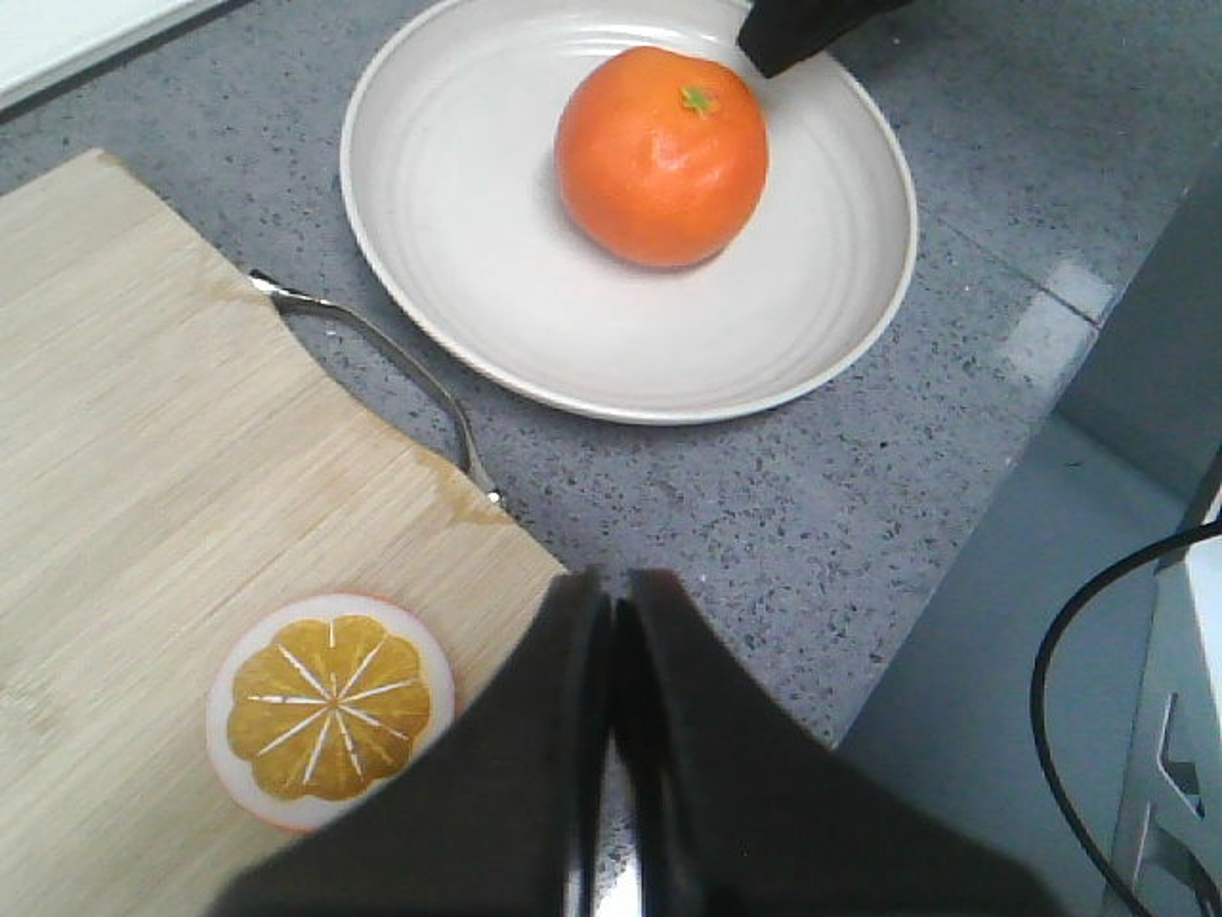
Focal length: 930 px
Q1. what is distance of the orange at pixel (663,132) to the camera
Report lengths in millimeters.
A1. 300 millimeters

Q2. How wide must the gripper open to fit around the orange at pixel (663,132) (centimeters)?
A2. 7.3 centimeters

